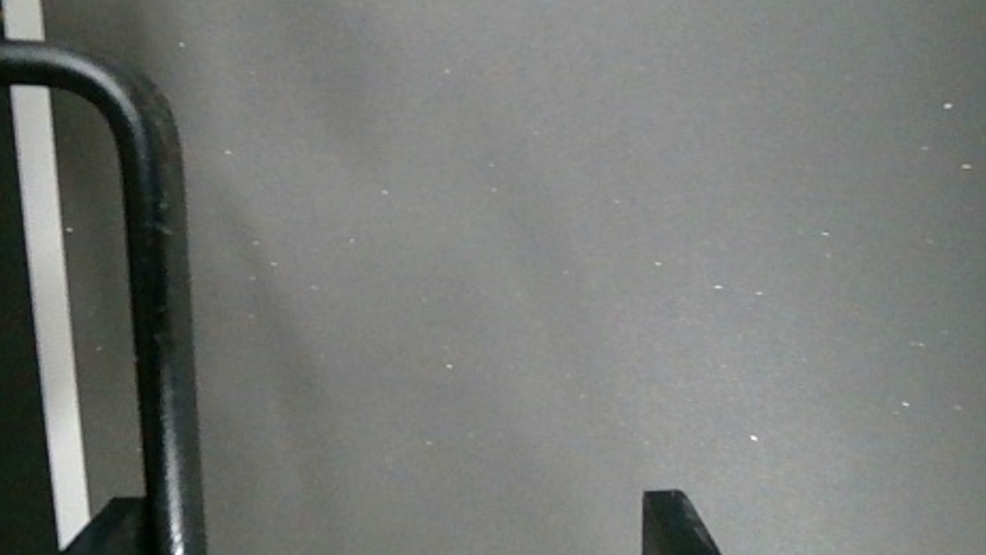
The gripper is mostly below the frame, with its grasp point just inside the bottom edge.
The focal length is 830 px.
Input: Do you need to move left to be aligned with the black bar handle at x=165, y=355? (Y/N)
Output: Y
